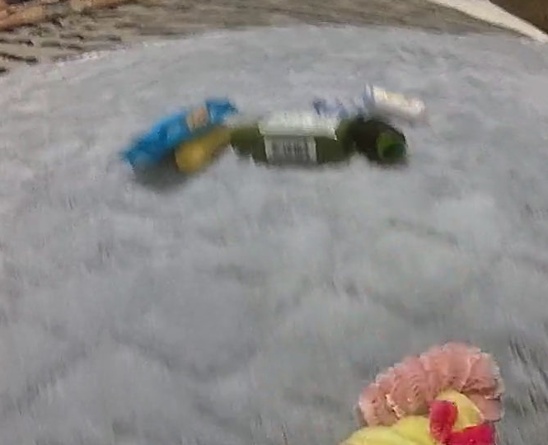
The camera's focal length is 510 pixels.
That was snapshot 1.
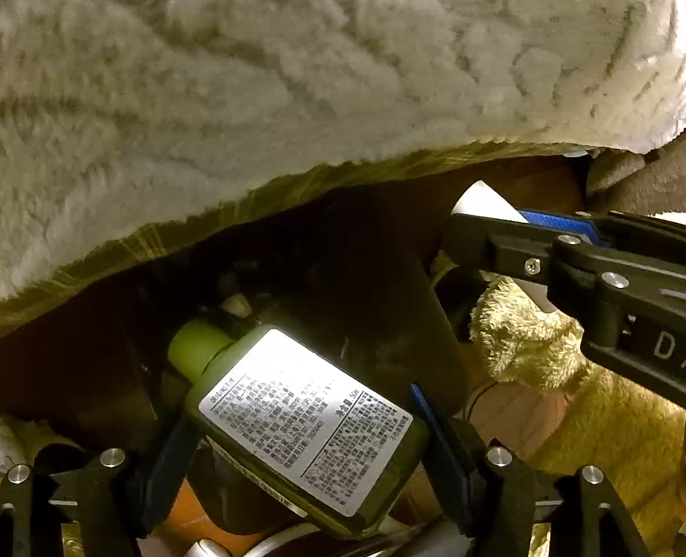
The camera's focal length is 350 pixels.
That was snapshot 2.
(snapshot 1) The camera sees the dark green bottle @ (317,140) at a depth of 33 cm.
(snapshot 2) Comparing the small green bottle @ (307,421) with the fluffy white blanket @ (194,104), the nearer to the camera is the fluffy white blanket.
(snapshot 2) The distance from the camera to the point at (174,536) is 29 cm.
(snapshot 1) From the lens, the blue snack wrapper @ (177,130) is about 34 cm away.
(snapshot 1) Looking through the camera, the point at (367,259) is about 25 cm away.
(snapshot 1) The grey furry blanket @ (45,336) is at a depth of 22 cm.
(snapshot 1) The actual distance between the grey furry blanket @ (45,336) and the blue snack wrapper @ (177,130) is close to 17 cm.
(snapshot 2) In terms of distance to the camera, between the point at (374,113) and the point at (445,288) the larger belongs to the point at (445,288).
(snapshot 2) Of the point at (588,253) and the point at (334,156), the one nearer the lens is the point at (588,253).
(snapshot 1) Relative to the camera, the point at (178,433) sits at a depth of 18 cm.
